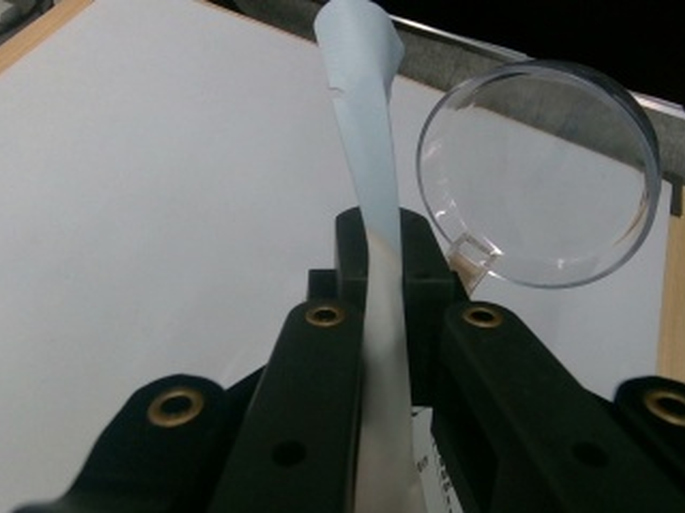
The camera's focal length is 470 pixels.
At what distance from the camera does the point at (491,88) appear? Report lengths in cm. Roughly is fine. It's roughly 15 centimeters from the lens.
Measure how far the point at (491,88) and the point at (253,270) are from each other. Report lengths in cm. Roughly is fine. Roughly 19 centimeters in a straight line.
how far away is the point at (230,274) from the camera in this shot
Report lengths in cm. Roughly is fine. Depth: 29 centimeters.
